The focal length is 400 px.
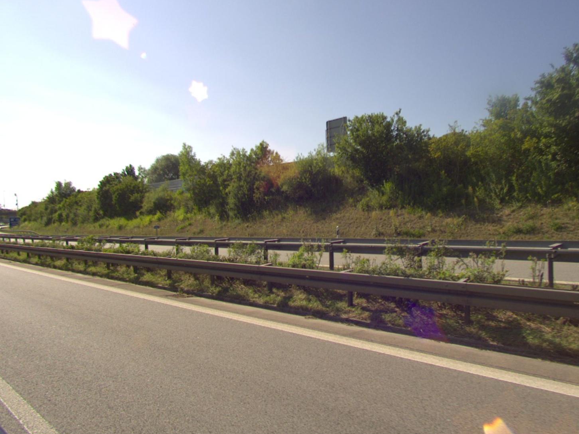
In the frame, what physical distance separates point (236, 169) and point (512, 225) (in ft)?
88.1

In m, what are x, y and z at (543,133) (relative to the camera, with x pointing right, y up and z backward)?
(12.74, 4.10, -19.73)

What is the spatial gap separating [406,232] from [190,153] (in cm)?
3024

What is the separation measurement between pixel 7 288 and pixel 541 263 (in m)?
12.9

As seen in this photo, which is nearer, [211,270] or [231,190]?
[211,270]

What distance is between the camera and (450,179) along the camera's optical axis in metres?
25.5

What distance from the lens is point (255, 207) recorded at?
1454 inches

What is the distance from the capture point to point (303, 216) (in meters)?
32.2

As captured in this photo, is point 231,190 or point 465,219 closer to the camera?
point 465,219

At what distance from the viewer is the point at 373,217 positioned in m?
24.8

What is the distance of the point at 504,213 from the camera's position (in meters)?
21.3

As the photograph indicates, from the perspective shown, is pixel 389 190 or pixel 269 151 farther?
pixel 269 151

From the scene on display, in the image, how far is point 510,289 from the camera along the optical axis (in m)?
4.70

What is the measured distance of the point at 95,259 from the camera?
13.4m

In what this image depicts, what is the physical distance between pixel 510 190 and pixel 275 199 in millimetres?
19253

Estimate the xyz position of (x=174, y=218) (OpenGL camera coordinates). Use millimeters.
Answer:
(-13638, -219, -47571)

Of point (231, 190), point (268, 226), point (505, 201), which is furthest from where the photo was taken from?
point (231, 190)

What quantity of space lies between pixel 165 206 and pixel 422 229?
37.2 meters

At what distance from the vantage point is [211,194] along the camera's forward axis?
148 feet

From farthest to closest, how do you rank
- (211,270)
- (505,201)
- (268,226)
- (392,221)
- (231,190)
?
(231,190), (268,226), (392,221), (505,201), (211,270)

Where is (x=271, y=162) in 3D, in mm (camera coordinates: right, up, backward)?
(-1746, 5340, -40149)

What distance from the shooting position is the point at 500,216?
69.6 feet

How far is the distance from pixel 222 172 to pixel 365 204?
64.5 ft
